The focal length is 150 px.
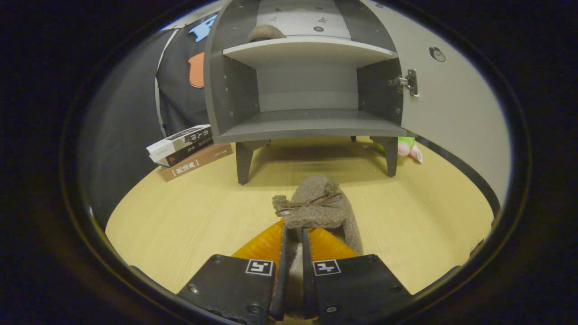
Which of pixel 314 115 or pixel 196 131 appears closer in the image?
pixel 314 115

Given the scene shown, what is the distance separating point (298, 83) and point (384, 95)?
0.259 meters

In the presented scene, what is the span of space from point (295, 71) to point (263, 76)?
101 mm

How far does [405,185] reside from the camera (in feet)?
0.836

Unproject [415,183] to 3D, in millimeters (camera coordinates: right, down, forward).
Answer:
(279, 41, 253)

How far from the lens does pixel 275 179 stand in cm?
31.6

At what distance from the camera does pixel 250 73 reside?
31.6cm

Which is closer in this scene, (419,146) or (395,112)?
(395,112)

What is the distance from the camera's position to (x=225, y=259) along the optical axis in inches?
2.63

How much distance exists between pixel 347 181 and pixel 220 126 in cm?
26.8

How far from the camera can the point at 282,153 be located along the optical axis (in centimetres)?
43.0

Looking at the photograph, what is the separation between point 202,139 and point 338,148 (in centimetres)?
44.5

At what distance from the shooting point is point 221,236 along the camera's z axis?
0.610 ft

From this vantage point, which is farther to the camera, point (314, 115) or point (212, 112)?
point (314, 115)

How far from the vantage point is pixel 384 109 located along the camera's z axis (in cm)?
26.4

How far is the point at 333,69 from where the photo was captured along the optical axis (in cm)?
33.7

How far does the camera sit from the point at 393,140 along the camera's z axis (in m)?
0.245

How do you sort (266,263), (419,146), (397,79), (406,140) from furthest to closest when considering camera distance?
1. (419,146)
2. (406,140)
3. (397,79)
4. (266,263)

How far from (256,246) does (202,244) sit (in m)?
0.147

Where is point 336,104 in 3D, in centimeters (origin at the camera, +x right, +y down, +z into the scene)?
(13.5, -23.2, 41.0)

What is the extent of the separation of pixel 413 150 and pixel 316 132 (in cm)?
34.1

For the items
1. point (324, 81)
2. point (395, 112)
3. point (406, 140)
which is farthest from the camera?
point (324, 81)

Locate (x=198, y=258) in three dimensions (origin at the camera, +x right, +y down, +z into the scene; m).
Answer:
(-0.140, 0.153, 0.142)
